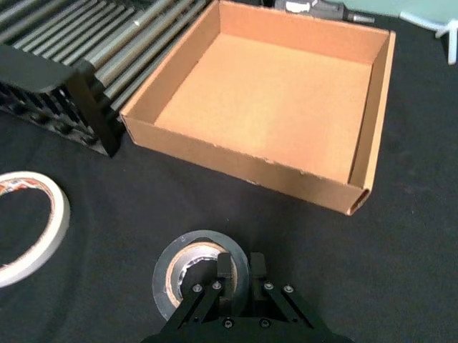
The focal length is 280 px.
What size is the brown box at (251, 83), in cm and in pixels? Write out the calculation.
True size ≈ 20.3 cm
Opposite edges: (168, 56), (381, 127)
Apparent size = √((381 - 168)² + (127 - 56)²) = 225 px
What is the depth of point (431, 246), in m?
0.204
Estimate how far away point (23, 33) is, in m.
0.343
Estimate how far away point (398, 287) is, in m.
0.190
